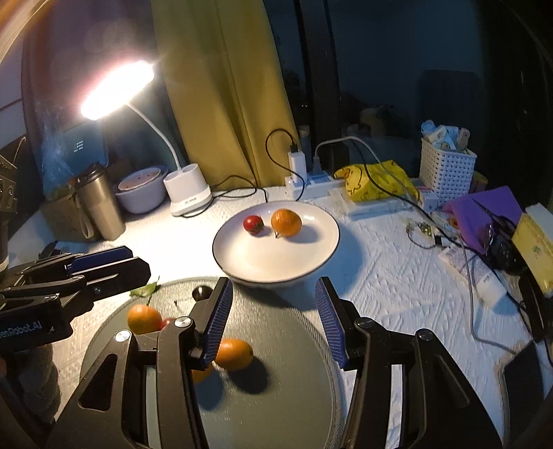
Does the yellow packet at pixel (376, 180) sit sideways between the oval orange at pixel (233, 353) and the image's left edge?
No
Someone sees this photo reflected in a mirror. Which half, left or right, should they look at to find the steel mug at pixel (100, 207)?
Right
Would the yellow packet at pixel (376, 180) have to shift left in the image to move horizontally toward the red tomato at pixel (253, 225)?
Yes
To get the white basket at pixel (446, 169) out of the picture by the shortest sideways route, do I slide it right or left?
Right
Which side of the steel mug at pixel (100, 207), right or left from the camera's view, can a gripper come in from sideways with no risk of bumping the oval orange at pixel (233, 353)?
Left
